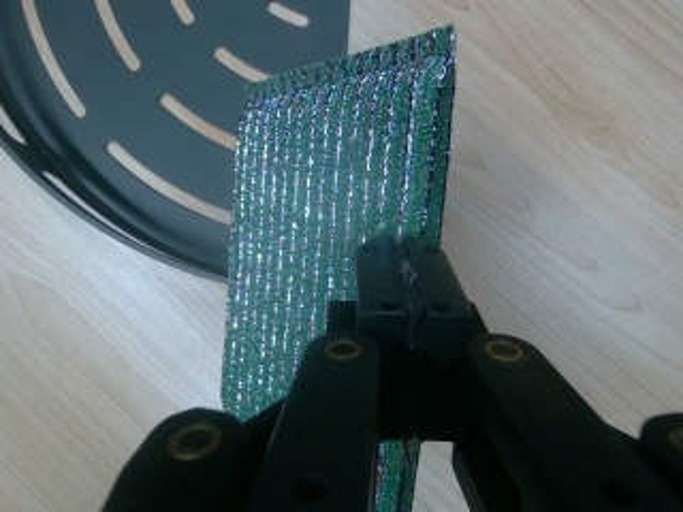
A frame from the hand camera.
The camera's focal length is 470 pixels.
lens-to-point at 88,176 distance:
0.259 m
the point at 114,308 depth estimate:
0.257 m
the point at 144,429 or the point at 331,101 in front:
The point at 331,101
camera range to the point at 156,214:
0.258 m
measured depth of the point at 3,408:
0.256 m
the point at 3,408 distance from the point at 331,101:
0.250 m
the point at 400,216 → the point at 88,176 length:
0.207 m
